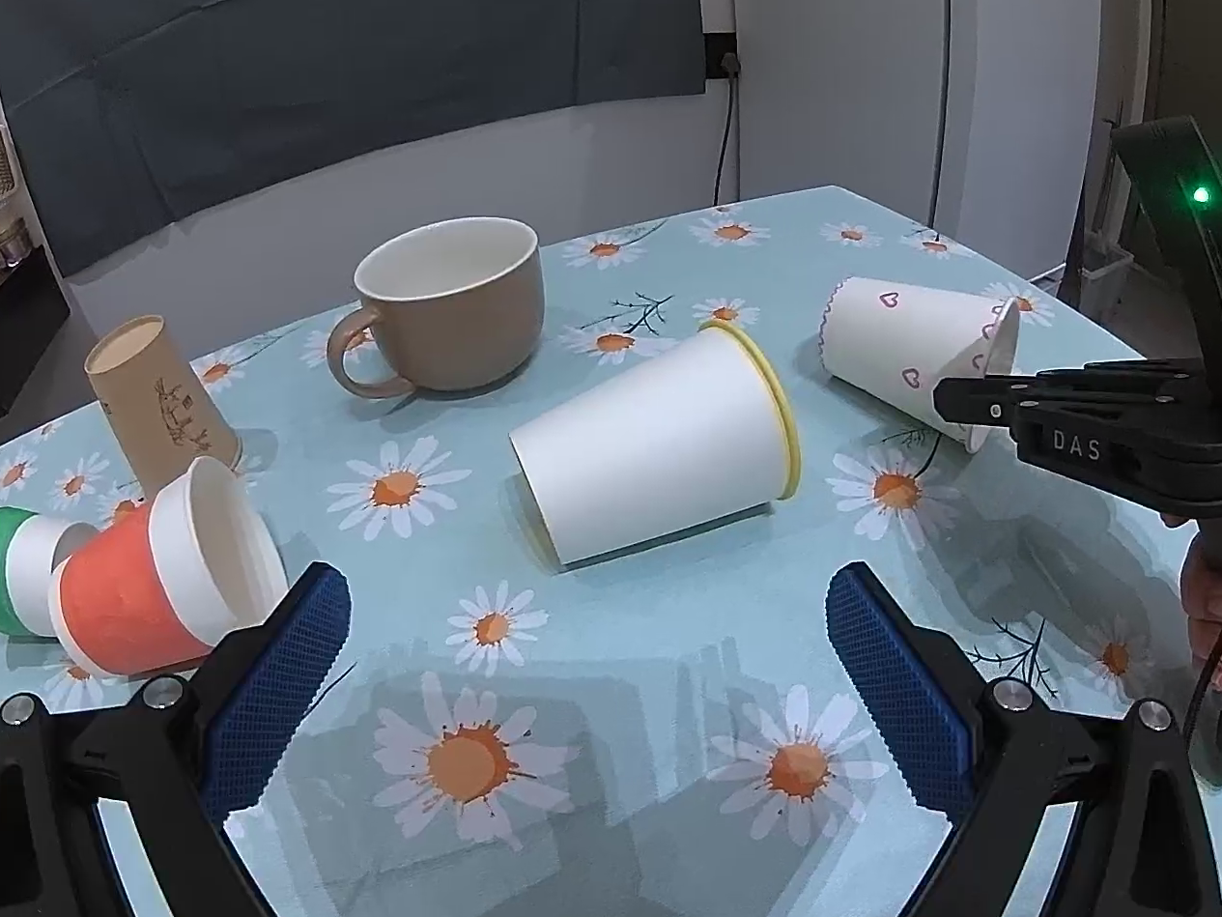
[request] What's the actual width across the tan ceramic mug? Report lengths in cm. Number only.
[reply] 9.3
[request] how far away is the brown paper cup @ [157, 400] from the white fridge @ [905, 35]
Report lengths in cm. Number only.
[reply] 88.0
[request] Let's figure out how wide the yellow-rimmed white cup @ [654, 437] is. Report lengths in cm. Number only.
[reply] 6.6
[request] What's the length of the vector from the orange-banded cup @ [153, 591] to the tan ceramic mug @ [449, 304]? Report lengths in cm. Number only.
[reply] 17.7
